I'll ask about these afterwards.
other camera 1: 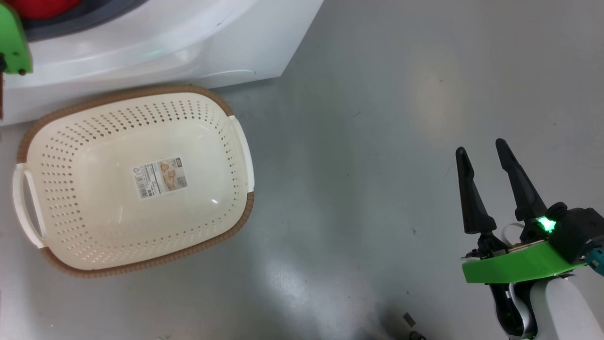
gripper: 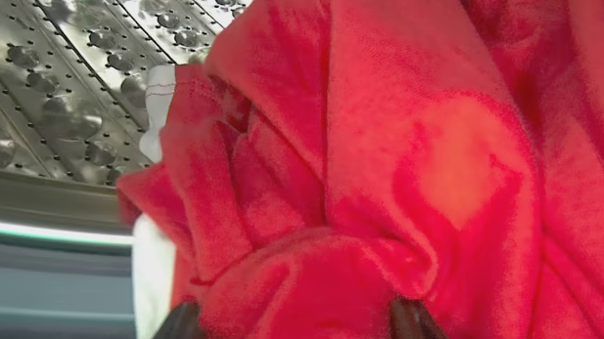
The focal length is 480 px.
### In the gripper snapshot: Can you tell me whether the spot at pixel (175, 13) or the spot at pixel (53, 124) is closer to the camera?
spot at pixel (53, 124)

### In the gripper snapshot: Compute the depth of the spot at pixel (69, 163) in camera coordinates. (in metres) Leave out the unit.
0.229

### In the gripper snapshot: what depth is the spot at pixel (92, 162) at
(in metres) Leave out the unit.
0.236

